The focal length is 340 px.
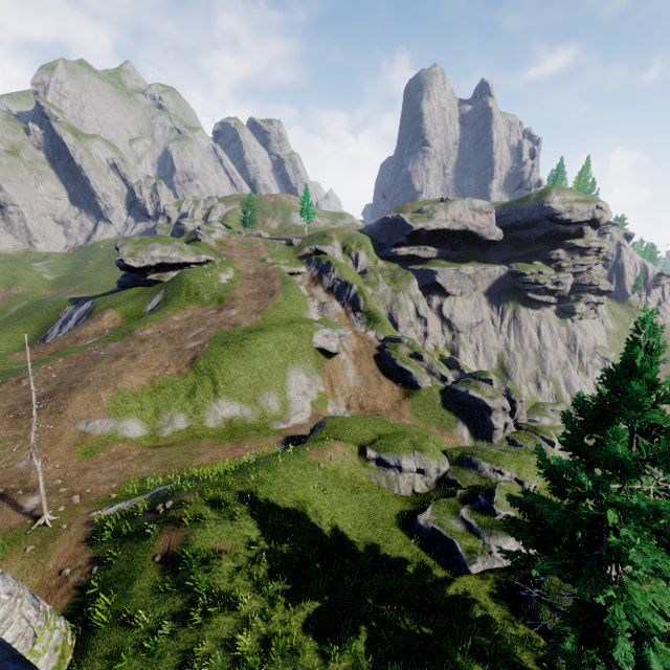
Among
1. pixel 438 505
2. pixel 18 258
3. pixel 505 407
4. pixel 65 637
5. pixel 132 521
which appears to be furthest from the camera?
pixel 18 258

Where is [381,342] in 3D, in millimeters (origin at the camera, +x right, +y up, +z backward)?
(5806, -979, -41750)

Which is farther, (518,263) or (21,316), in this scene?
(518,263)

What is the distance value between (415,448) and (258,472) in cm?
1040

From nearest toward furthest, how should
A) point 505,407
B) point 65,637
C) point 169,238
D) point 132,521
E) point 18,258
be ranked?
point 65,637, point 132,521, point 505,407, point 169,238, point 18,258

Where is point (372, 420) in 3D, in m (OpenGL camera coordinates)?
(2.71, -6.21, -24.39)

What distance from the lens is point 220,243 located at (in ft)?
208

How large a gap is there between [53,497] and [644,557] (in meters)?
23.7

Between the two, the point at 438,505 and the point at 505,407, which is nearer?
the point at 438,505

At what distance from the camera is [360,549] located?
15.1 metres

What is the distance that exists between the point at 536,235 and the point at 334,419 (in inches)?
2559

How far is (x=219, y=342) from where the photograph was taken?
30.5 m

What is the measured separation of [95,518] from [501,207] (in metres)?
81.5

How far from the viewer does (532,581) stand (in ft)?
47.7

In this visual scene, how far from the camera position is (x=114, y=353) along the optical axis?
29.7 meters

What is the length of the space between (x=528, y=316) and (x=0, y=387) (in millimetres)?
78227

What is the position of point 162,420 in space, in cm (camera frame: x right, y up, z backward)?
(-1279, -634, -2488)

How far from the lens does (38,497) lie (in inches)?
673

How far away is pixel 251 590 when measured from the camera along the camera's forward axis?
11977 mm

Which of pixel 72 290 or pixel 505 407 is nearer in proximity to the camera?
pixel 505 407

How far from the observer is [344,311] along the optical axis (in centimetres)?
4725

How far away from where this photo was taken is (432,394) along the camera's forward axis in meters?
35.2

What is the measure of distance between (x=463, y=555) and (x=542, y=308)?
6979cm
